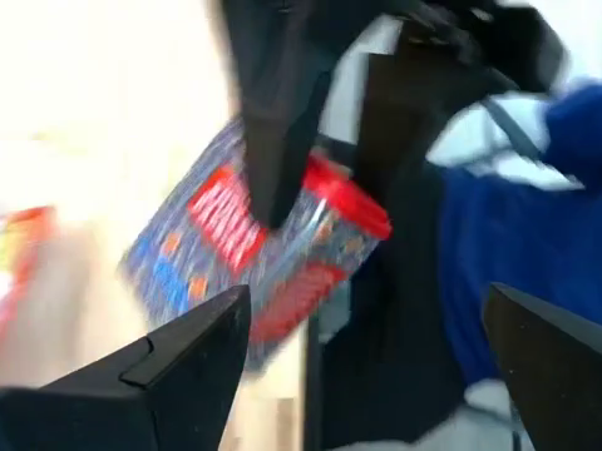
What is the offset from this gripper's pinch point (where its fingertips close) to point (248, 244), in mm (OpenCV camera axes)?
(-34, -14, 17)

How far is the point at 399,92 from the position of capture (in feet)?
0.504

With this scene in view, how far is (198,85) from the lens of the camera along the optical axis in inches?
14.56

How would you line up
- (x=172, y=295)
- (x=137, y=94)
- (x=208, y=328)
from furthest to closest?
1. (x=137, y=94)
2. (x=172, y=295)
3. (x=208, y=328)

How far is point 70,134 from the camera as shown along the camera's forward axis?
1.007 feet

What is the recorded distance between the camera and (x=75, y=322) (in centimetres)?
28.4

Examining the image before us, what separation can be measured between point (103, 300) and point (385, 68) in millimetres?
248

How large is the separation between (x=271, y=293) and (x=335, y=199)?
0.033 meters

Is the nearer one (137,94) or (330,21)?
(330,21)

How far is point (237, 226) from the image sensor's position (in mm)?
129

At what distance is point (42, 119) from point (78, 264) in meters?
0.106

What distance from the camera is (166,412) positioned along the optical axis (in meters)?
0.065

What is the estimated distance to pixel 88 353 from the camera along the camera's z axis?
0.285 meters

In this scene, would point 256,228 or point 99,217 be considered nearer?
point 256,228

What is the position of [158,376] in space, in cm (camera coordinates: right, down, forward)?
(-2.1, 2.3, 6.3)

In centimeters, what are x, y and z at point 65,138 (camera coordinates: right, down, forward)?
(-16.8, -6.3, 30.4)

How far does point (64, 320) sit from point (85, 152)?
0.395 ft

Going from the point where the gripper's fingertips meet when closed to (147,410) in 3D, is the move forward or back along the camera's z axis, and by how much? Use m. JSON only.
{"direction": "back", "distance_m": 0.049}

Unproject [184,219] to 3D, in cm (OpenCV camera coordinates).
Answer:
(-3.9, -0.2, 14.0)

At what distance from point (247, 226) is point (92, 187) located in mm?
227

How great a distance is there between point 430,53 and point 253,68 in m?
0.073

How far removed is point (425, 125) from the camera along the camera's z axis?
14.5 centimetres

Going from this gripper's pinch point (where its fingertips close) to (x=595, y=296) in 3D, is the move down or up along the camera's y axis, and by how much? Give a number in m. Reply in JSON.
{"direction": "down", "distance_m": 0.083}

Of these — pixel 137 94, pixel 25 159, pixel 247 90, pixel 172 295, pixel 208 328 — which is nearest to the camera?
pixel 208 328

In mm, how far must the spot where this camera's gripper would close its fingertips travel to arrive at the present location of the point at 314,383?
292

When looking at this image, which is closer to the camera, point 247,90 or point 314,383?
point 247,90

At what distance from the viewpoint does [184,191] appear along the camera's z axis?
5.66 inches
